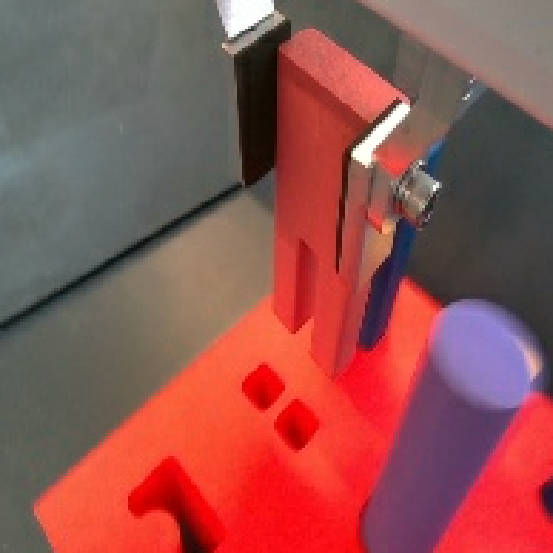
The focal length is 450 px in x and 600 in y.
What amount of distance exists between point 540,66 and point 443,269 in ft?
0.981

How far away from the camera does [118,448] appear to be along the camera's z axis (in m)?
0.216

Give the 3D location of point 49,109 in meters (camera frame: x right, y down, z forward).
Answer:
(-0.168, -0.093, 0.335)

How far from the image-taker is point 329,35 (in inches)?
14.81

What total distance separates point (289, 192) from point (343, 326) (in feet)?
0.147

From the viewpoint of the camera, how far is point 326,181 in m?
0.138

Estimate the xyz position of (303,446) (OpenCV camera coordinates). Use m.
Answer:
(0.015, 0.072, 0.247)

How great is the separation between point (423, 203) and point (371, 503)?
0.126m

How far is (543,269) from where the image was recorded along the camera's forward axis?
298mm

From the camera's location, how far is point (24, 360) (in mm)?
297

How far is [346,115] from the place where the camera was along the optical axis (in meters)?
0.122

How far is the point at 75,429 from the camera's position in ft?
0.897

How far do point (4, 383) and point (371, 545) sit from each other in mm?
239

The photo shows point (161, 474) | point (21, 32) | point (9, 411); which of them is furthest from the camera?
point (21, 32)

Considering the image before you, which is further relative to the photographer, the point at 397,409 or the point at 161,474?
the point at 397,409

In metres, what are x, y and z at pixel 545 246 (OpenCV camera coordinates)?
(0.182, -0.015, 0.294)

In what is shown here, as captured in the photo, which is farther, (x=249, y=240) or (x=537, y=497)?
(x=249, y=240)

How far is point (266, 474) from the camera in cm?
21.5

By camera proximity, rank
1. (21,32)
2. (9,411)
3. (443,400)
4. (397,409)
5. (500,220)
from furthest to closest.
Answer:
(21,32), (500,220), (9,411), (397,409), (443,400)

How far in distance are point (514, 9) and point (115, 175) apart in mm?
339

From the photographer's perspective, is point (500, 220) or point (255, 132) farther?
point (500, 220)

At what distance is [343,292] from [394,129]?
2.36 inches

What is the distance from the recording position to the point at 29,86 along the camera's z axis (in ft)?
1.082
